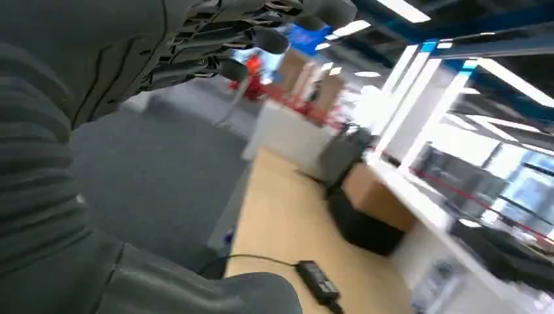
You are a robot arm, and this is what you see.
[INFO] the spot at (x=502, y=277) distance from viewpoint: 48 centimetres
